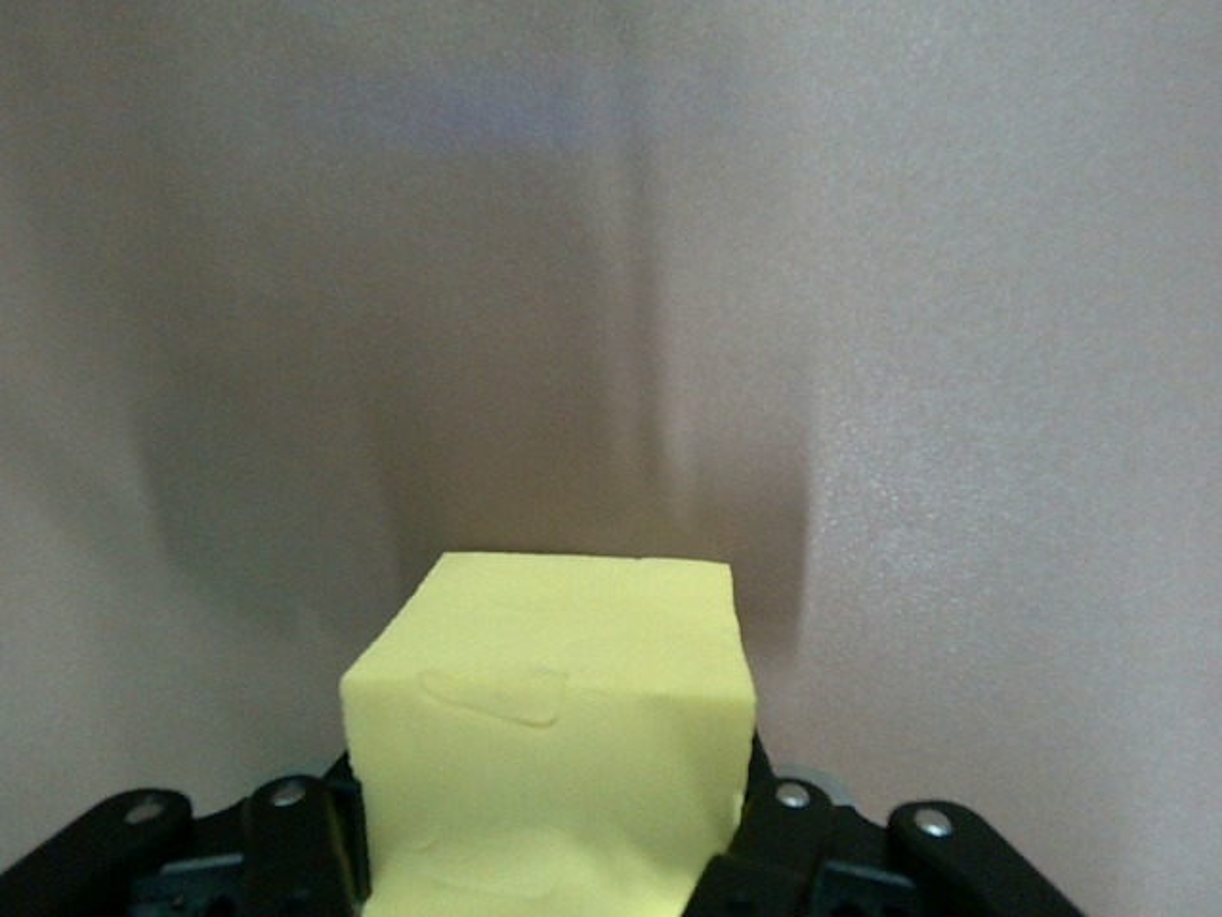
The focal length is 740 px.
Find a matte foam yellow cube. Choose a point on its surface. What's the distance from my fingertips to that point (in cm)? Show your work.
Where the fingertips would meet: at (570, 746), depth: about 16.4 cm
Matte foam yellow cube: at (548, 717), depth: about 10.7 cm
Ahead = object depth - fingertip depth = 10.7 - 16.4 = -5.7 cm
Right of the fingertips: about 0.1 cm
Down from the fingertips: about -2.6 cm
Total distance = sqrt(ahead^2 + right^2 + down^2) = sqrt((-5.7)^2 + 0.1^2 + (-2.6)^2) = 6.3 cm
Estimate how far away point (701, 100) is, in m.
0.140
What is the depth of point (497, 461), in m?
0.160
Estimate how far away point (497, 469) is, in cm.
16.1
